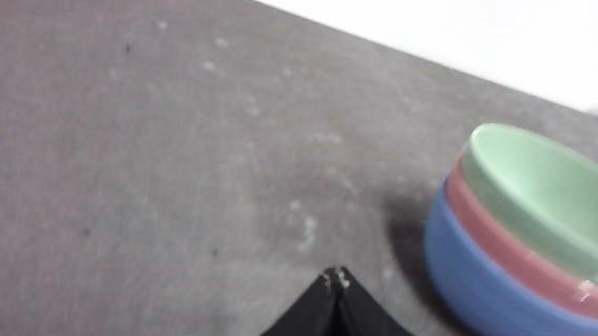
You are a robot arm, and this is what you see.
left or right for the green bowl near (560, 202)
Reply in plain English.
In the photo, the green bowl near (560, 202) is found to the right of the gripper.
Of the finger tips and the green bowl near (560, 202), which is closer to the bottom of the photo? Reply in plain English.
The finger tips are nearer the bottom of the photo than the green bowl near (560, 202).
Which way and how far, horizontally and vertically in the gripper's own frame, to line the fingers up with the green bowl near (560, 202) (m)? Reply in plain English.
To line the gripper up with the green bowl near (560, 202) in its own frame, it should move 0.18 meters right and 0.08 meters down.
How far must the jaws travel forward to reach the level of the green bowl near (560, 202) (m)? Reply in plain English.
The along-axis distance from the fingertips to the green bowl near (560, 202) works out to 0.24 meters.
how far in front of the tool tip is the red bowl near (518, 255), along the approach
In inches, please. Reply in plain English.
Depth-wise, along the approach, the red bowl near (518, 255) lies in front of the fingers by 5 inches.
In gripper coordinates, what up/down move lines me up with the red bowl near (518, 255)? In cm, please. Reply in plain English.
In the gripper frame, the vertical correction needed to align with the red bowl near (518, 255) is 6 centimeters down.
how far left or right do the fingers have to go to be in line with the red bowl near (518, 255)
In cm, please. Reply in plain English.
The left-right offset of the red bowl near (518, 255) with respect to the end effector is 10 centimeters right.
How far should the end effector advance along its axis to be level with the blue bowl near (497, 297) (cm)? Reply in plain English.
The along-axis distance from the fingertips to the blue bowl near (497, 297) works out to 13 centimeters.
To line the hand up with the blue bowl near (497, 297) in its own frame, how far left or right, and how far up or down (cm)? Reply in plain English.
To line the gripper up with the blue bowl near (497, 297) in its own frame, it should move 10 centimeters right and 9 centimeters down.
